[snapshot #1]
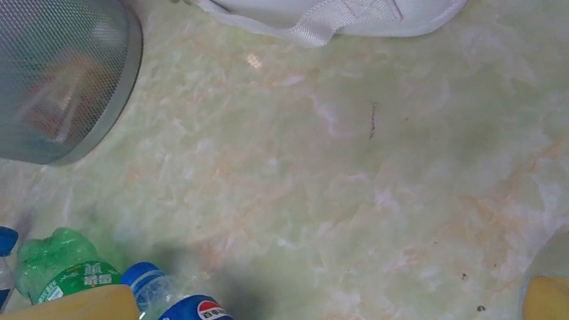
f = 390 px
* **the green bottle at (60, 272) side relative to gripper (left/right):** Left.
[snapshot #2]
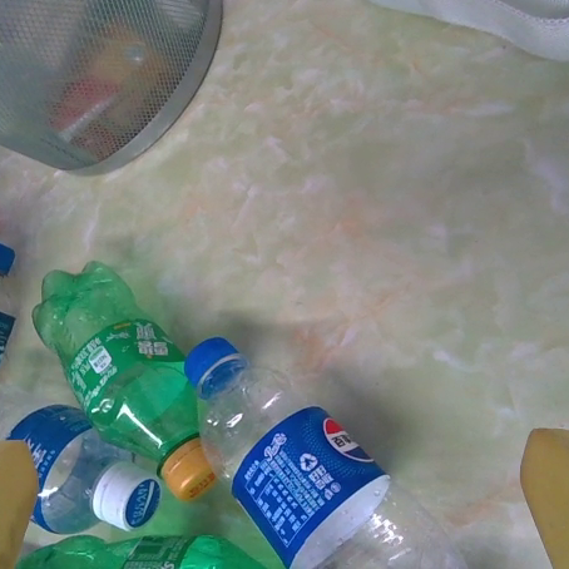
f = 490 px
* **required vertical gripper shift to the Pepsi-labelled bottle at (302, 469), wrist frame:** 82 mm down.
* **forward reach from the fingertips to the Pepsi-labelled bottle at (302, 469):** 74 mm.
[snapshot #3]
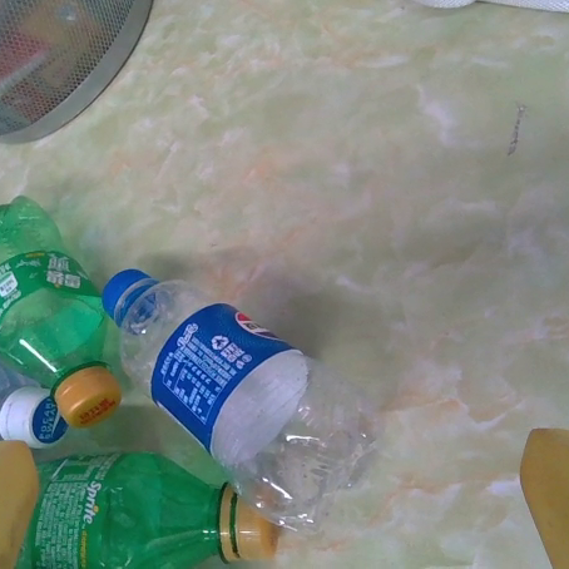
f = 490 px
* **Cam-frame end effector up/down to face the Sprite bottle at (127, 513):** Down.
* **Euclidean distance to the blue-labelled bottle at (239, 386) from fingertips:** 94 mm.
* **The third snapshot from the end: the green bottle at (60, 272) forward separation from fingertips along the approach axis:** 159 mm.
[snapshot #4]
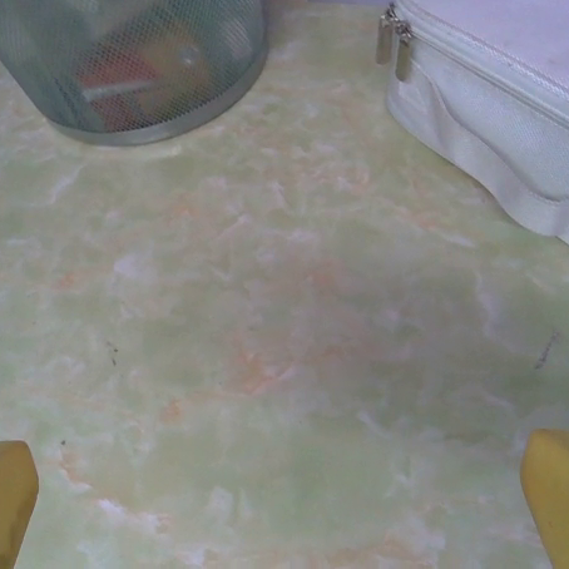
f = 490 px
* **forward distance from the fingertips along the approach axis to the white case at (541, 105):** 190 mm.
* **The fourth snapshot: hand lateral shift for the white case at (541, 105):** 137 mm right.
